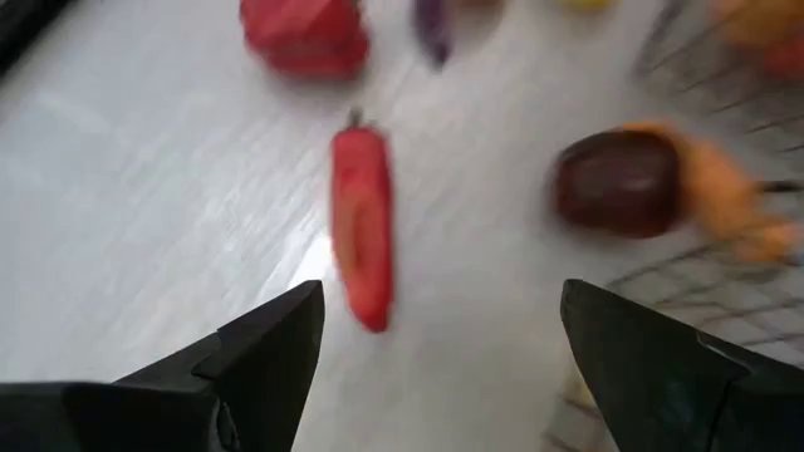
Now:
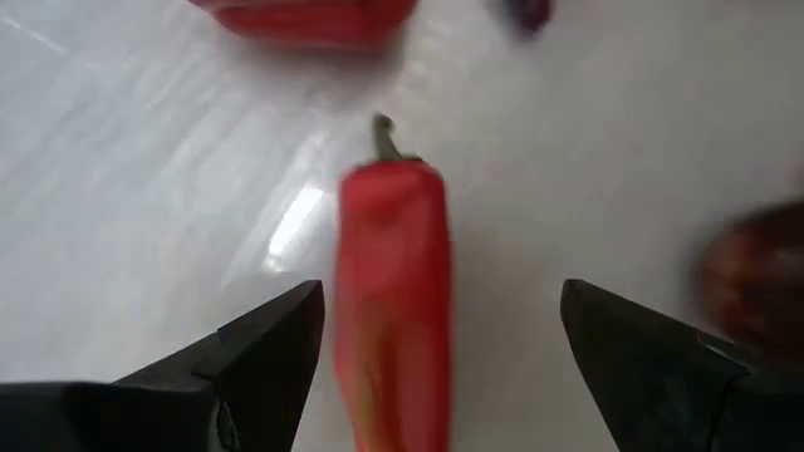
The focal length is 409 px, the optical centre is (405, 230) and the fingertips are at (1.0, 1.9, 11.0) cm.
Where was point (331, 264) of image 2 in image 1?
[327, 204]
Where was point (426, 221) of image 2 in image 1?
[376, 164]
